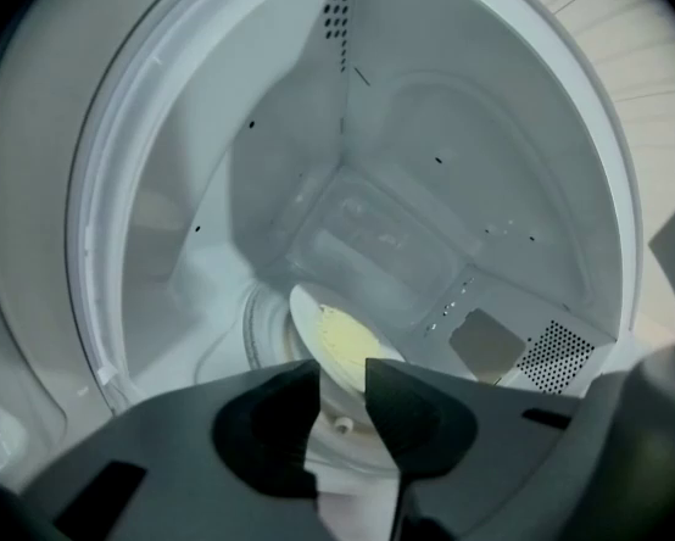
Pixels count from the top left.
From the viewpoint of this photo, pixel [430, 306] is 28.8 cm away.
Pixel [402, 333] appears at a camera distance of 30.1 cm.
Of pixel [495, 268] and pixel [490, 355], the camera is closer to pixel [490, 355].
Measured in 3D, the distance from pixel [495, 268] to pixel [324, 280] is 24.1 cm.
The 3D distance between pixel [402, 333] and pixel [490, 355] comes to 15.2 cm.
